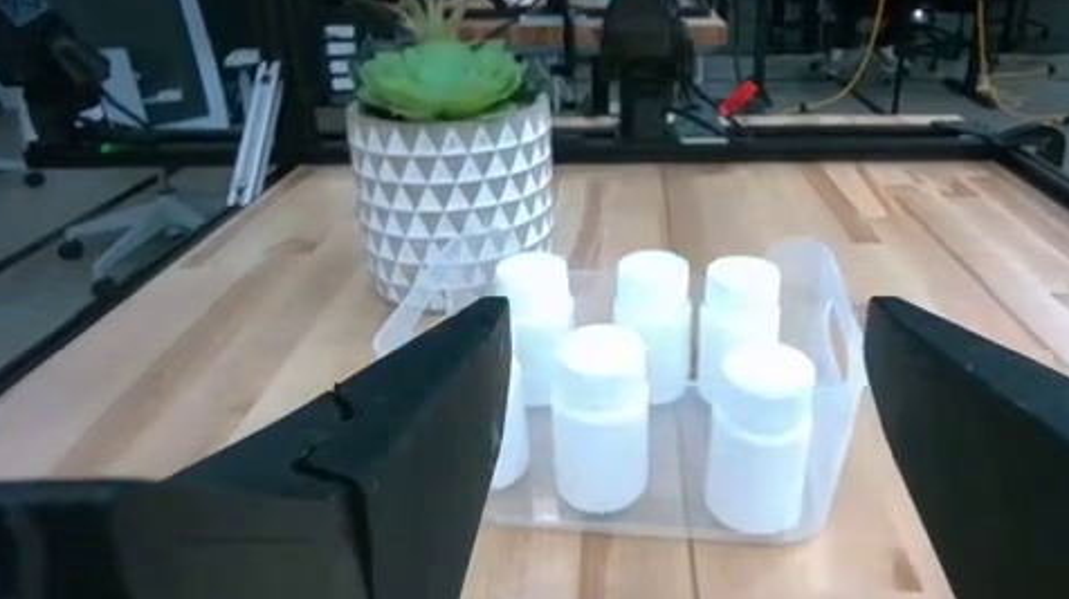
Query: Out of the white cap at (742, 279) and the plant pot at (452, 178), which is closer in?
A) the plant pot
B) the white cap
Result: B
